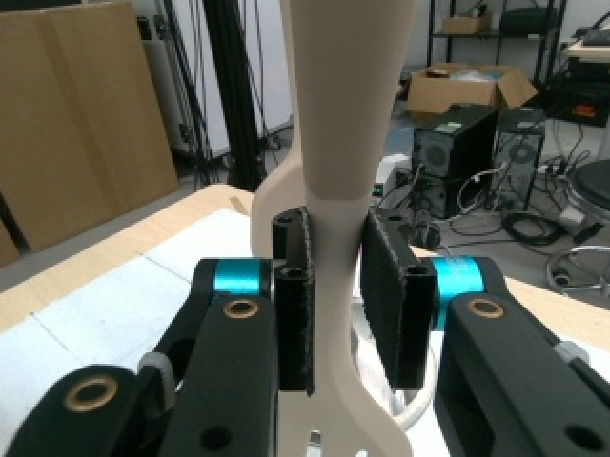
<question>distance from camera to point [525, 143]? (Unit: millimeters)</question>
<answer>Estimated at 1521 mm.</answer>
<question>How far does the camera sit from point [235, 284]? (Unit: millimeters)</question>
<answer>Depth: 83 mm.</answer>
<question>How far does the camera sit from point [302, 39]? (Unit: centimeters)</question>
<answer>Maybe 6.8 cm.</answer>
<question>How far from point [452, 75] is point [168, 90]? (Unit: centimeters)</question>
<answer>The distance is about 168.6 cm.</answer>
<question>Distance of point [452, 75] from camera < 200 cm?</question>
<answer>No.</answer>
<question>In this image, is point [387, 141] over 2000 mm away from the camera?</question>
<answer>Yes.</answer>
